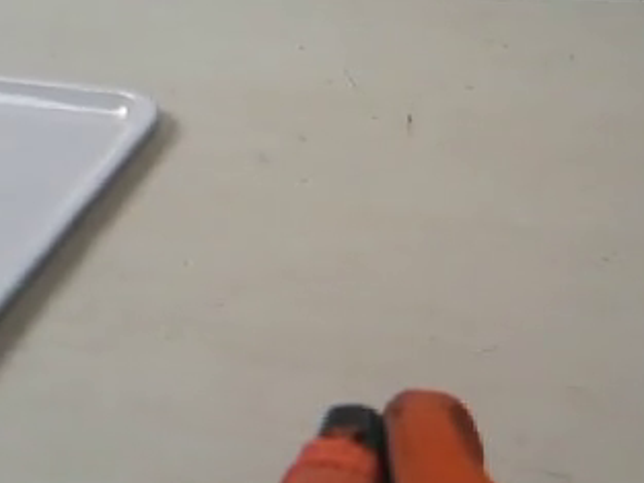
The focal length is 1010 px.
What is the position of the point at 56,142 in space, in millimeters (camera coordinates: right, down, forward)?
(-133, -50, 518)

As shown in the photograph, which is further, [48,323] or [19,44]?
[19,44]

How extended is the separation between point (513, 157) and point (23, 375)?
0.247 m

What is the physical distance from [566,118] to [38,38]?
32.2cm

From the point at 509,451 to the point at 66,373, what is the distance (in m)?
0.165

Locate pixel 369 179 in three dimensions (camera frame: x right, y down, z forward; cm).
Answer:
(2.3, -2.9, 48.1)

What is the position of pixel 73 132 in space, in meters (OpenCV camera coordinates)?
(-0.127, -0.056, 0.525)

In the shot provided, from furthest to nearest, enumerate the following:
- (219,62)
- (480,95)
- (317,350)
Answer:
(219,62) → (480,95) → (317,350)

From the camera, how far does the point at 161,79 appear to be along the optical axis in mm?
574

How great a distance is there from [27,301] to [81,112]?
0.153 metres

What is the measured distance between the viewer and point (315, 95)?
551mm

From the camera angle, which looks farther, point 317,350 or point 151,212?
point 151,212

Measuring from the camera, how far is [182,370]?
1.257ft

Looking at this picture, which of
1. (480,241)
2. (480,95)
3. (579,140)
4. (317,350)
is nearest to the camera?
(317,350)

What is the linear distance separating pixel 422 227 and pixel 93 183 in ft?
0.507

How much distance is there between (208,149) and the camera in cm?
51.0

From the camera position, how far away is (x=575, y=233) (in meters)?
0.438

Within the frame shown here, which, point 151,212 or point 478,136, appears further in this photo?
point 478,136

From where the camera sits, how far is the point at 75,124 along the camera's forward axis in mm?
533

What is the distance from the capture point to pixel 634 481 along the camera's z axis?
1.079 ft

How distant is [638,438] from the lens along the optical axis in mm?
343

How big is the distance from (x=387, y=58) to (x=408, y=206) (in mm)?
151

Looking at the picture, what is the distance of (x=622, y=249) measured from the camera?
16.82 inches
